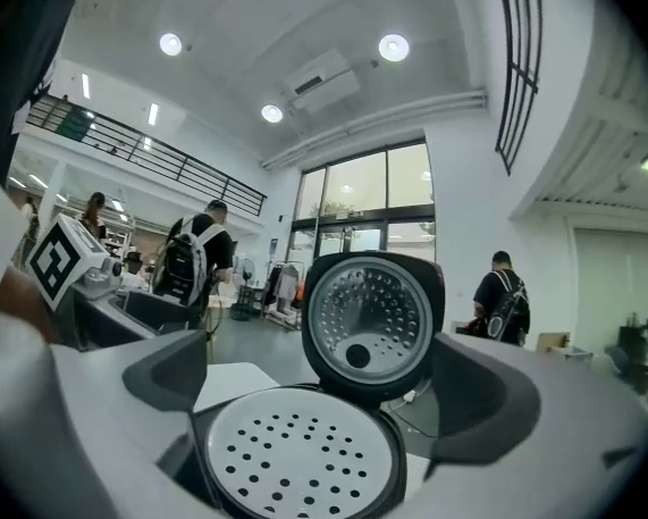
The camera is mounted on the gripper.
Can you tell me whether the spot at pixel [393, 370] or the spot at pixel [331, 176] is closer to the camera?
the spot at pixel [393, 370]
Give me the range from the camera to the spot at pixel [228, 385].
0.47 m
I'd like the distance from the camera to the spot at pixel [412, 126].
2.88 m
